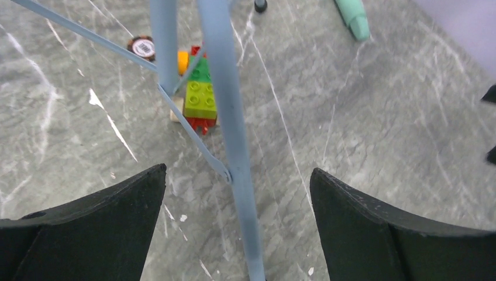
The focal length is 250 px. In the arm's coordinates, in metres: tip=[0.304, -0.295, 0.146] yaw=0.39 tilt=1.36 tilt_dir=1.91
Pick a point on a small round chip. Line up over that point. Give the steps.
Small round chip: at (140, 45)
Going straight down, the gripper lands at: (237, 171)
Offset right in the image ≈ -0.106 m
Offset up in the image ≈ 0.193 m
Image right, in the arm's axes = (cos(yaw), sin(yaw)) = (cos(0.39), sin(0.39)) = (0.925, 0.380)
Image up, in the arm's axes = (-sin(yaw), cos(yaw)) = (-0.380, 0.925)
Move = offset right × image right + offset up × image up = -0.106 × (0.925, 0.380) + 0.193 × (-0.380, 0.925) = (-0.171, 0.138) m
Goal = tip + move = (0.304, -0.295) + (-0.171, 0.138) = (0.133, -0.157) m
Distance to move = √((-0.171)² + 0.138²) = 0.220 m
Lined up to begin with (within 0.02 m)? 0.220 ≥ 0.02, so no
